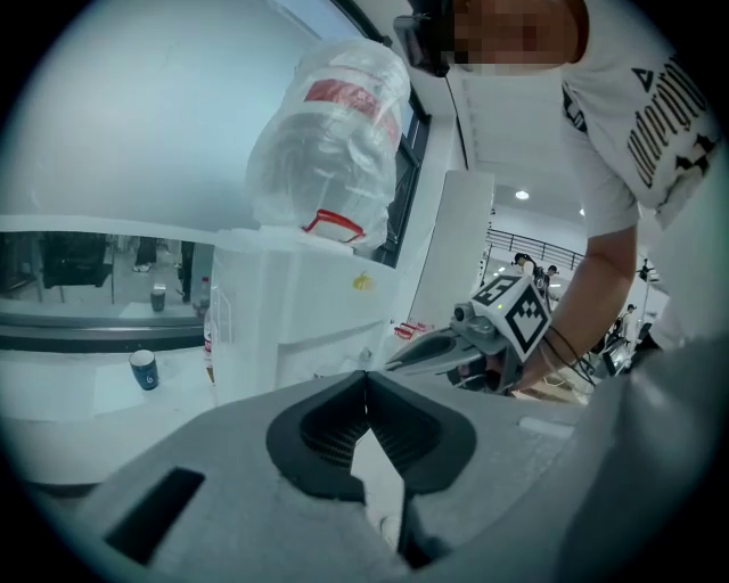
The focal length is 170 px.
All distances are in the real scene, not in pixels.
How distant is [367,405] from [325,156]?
29.4 centimetres

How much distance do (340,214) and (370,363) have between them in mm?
271

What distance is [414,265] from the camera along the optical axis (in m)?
1.422

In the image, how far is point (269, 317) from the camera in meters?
0.148

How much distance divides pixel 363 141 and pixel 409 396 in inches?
12.61

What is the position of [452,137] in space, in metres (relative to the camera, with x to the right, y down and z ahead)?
(0.853, -1.472, 1.237)

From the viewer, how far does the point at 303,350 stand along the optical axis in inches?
7.73

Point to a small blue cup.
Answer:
[145,368]

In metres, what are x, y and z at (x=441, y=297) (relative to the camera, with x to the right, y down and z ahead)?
(0.613, 0.074, 1.310)

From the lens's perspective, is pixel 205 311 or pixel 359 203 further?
pixel 205 311

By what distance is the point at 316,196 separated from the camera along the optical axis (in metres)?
0.231

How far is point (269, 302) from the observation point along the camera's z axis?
143 mm

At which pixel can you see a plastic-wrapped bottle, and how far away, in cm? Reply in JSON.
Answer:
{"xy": [332, 137], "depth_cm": 20.1}

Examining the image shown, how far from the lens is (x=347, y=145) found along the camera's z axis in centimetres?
21.4

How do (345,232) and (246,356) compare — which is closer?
(246,356)

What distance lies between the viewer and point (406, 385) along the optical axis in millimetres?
81

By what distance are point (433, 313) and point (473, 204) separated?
948 mm

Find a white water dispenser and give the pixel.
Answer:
(299, 319)

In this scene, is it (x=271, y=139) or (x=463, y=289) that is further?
(x=463, y=289)

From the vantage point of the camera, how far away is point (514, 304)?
130 millimetres
